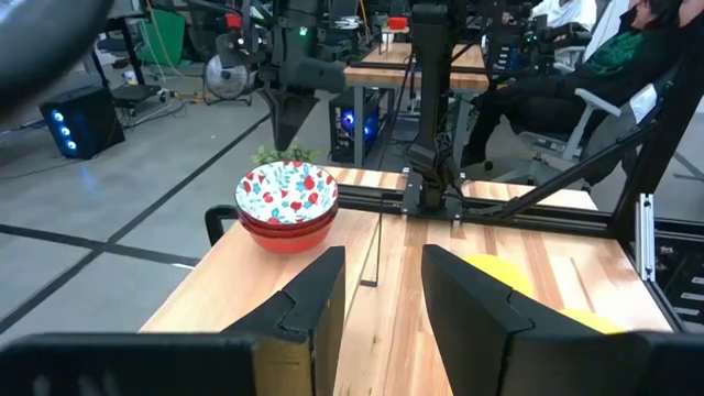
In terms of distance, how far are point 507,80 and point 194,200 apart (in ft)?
6.828

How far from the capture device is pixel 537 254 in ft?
2.156

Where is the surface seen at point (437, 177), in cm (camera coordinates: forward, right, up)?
(69.0, 16.0, 4.6)

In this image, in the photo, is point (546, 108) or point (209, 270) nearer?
point (209, 270)

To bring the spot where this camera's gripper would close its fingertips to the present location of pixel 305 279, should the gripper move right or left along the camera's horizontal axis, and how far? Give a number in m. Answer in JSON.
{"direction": "left", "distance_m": 0.021}

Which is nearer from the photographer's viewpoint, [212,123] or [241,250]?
[241,250]

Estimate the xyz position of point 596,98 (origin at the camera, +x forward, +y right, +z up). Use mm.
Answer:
(1593, 1095, 464)

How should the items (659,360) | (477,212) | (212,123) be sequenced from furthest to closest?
(212,123) → (477,212) → (659,360)

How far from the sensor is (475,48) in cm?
215.7

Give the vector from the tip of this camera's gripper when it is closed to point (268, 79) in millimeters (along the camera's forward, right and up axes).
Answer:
(293, -107, 157)

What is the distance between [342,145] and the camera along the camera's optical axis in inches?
108.03

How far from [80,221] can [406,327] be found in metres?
2.422

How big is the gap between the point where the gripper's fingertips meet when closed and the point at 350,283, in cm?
30.1

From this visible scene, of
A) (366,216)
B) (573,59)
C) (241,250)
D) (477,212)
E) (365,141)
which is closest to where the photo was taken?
(241,250)

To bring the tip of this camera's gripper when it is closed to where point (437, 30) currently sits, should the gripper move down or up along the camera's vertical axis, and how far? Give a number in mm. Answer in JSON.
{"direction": "up", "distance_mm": 272}

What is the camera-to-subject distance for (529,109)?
1.901 m

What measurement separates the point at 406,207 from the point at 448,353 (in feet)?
2.223

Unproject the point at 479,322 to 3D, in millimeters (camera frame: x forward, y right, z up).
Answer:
(70, 25, -24)

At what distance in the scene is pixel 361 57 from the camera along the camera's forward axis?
213.9 centimetres

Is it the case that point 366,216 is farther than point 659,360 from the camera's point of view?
Yes

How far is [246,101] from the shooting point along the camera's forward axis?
4231 millimetres

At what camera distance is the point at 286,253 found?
1.334 ft

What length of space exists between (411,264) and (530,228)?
0.274 metres

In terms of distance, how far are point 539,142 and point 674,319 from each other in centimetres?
159.6

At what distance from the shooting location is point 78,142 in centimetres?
286.6

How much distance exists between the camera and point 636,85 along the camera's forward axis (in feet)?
5.006

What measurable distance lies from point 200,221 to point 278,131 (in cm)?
194.1
